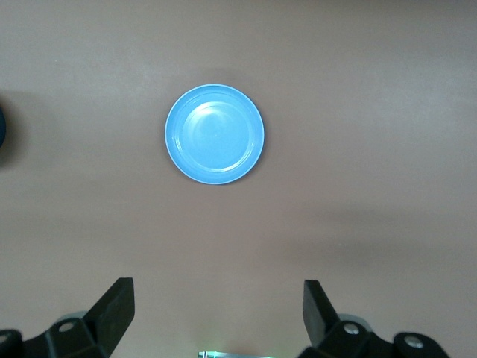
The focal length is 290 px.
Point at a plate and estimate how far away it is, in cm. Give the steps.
Pixel: (214, 130)
Opposite edges: (165, 134), (264, 134)
Size in the image = 264 − 165 = 99 px
True size ≈ 20.0 cm
Distance from the camera = focal length × true size ÷ size in the image = 290 × 20.0 ÷ 99 = 58.6 cm
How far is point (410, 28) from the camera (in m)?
0.556
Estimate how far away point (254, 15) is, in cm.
55.8
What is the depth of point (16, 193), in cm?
62.6
